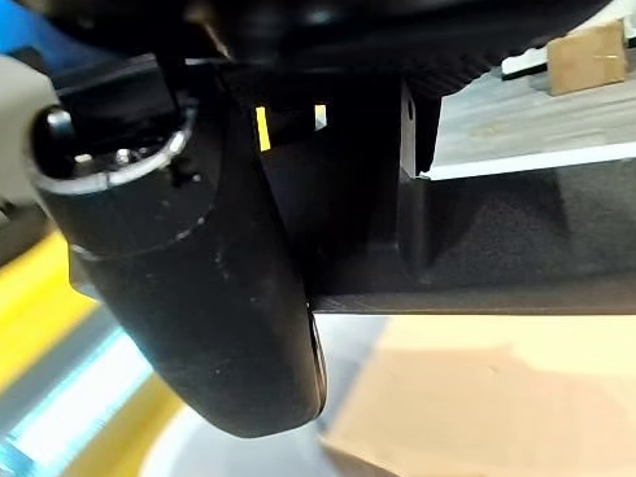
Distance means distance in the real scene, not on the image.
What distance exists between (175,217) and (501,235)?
0.054 metres

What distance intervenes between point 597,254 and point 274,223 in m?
0.054

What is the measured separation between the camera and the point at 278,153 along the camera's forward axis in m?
0.097

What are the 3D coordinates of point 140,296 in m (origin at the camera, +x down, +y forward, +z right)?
(0.009, 0.059, -0.027)

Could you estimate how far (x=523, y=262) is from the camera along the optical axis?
0.222 ft

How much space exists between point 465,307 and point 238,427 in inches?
1.99

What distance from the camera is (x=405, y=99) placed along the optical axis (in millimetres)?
79

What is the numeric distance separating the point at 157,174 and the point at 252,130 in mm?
20

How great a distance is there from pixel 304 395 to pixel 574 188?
62 millimetres

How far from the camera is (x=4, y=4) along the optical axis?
0.166 ft

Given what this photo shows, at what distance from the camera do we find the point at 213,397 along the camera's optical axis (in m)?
0.072

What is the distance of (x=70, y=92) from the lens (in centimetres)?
5.0

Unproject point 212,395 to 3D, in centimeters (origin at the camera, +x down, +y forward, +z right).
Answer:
(2.9, 7.2, -2.0)

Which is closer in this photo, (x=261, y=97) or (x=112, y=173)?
(x=112, y=173)

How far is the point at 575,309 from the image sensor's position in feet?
0.235

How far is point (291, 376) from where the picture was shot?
71mm

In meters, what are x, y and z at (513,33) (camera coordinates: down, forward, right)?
(-0.029, 0.056, 0.028)

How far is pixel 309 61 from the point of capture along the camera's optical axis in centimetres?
5.6

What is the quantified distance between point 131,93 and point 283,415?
0.062m
